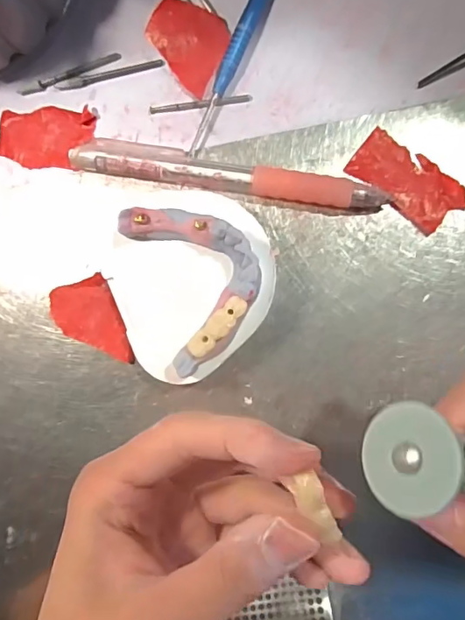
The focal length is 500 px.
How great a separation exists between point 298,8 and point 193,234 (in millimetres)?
110

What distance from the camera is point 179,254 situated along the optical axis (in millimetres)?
206

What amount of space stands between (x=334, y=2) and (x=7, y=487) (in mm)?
259

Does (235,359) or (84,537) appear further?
(235,359)

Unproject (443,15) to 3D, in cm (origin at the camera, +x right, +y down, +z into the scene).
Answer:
(8.8, -12.3, 21.3)

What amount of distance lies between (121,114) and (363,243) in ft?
0.398

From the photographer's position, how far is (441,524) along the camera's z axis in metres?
0.126

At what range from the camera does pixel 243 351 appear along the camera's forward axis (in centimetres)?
22.0

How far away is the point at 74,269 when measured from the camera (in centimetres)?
22.5

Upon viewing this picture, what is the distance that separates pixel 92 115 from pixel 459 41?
159 mm

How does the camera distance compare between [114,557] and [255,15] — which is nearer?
[114,557]

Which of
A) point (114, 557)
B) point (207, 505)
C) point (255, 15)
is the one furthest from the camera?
point (255, 15)

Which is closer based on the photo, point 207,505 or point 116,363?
point 207,505

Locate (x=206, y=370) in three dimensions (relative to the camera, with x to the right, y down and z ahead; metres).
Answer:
(-0.011, 0.025, 0.207)

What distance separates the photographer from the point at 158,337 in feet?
0.682

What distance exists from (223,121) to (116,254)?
0.075 metres

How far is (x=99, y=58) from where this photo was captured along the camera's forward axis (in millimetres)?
224

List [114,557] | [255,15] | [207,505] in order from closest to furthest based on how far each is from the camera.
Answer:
[114,557] → [207,505] → [255,15]

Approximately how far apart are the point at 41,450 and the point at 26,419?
0.051ft

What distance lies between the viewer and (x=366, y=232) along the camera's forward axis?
21.5cm

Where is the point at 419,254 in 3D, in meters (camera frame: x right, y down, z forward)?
(0.079, -0.023, 0.214)

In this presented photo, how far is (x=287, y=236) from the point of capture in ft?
0.713

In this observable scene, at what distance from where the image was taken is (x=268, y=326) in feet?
0.719
